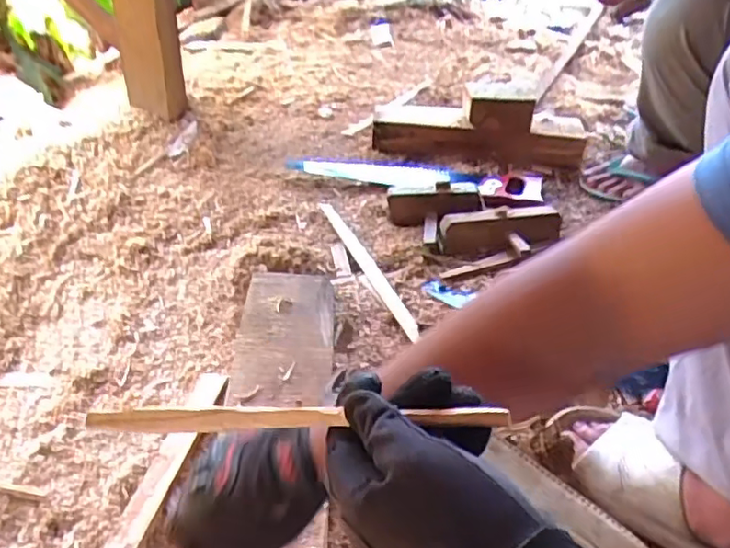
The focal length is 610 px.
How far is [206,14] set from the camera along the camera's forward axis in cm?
192.8

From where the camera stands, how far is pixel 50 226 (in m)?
1.04

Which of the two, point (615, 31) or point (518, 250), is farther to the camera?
point (615, 31)

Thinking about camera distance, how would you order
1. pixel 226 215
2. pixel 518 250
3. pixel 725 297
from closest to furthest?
pixel 725 297
pixel 518 250
pixel 226 215

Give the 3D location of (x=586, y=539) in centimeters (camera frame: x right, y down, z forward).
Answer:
(19.7, 23.7, 54.3)

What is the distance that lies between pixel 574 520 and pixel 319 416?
1.033 feet

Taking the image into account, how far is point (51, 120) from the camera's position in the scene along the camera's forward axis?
129.6cm

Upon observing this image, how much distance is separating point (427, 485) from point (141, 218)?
0.91 metres

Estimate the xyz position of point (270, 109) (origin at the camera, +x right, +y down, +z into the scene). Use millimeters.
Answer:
(-209, -364, 1350)

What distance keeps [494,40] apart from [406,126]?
610 millimetres

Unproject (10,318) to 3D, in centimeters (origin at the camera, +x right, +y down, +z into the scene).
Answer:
(-52.6, 6.6, 90.4)

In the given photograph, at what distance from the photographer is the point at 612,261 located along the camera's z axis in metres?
0.39

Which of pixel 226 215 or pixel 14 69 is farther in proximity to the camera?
pixel 14 69

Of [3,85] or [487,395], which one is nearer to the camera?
[487,395]

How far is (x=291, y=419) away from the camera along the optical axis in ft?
1.21

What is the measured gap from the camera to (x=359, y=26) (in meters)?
1.81

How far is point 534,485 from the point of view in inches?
21.97

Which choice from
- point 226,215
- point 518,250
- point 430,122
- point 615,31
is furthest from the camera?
point 615,31

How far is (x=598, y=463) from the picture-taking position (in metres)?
0.65

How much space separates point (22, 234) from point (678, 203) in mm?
999

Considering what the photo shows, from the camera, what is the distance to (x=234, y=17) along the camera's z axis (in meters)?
1.92

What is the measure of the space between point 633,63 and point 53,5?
1579 millimetres

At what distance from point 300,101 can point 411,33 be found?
1.815 ft
